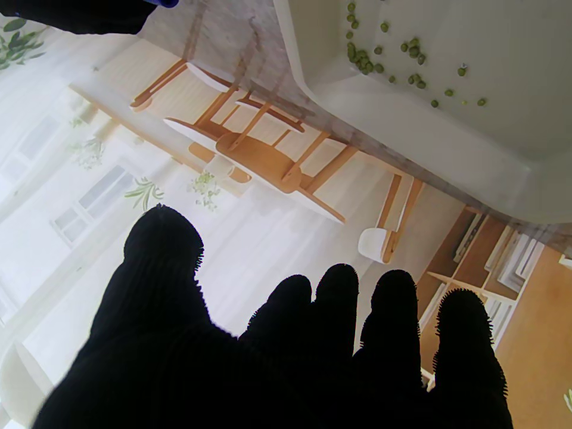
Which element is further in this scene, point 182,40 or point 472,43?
point 182,40

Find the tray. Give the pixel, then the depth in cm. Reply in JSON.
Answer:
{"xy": [443, 161], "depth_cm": 26.9}

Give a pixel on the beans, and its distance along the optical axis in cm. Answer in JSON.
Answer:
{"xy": [379, 50], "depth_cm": 23.3}

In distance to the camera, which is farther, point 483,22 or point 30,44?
point 30,44

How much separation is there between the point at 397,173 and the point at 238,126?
291 millimetres

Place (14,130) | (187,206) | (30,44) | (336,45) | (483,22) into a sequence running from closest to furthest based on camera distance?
(483,22) → (336,45) → (187,206) → (14,130) → (30,44)

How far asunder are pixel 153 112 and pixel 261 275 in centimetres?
42.2

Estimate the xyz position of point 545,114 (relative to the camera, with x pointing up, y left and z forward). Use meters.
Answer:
(0.062, -0.161, 0.190)

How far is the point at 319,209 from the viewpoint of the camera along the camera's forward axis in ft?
1.595

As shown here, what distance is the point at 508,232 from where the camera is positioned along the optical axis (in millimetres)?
419

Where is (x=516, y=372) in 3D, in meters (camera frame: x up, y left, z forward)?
(-0.180, -0.263, 0.347)

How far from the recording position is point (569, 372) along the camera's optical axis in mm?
336

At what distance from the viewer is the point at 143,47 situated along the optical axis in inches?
28.63

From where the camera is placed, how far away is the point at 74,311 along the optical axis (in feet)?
1.643

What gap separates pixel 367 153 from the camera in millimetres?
509

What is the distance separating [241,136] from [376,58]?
14.31 inches

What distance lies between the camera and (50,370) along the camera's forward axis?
0.468 metres

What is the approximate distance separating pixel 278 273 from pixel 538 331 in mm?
329

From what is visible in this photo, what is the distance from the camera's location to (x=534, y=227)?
1.225 feet
